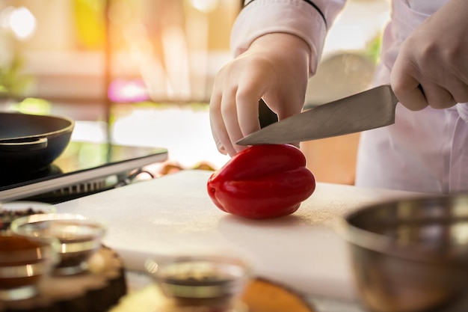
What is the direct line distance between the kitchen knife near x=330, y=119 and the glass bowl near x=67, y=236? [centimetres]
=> 35.6 centimetres
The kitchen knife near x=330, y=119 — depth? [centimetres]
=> 100.5 centimetres
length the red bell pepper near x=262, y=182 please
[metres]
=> 0.108 metres
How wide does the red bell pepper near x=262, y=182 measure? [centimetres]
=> 7.5 centimetres
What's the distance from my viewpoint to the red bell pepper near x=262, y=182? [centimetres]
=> 96.0 centimetres
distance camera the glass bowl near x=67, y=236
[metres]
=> 0.759 metres
